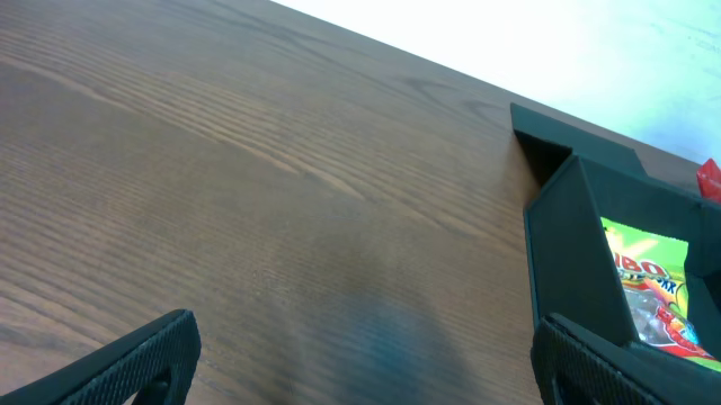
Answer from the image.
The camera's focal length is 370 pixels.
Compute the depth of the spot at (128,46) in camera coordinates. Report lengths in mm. The camera is 387 mm from the spot at (128,46).
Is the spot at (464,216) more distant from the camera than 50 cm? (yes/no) No.
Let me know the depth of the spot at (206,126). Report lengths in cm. Somewhere near 34 cm.
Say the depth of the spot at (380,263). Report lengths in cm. It's about 28 cm away.
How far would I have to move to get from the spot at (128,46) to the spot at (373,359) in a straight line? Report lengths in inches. Roughly 16 in.
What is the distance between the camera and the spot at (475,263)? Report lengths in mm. Its depth is about 308 mm.
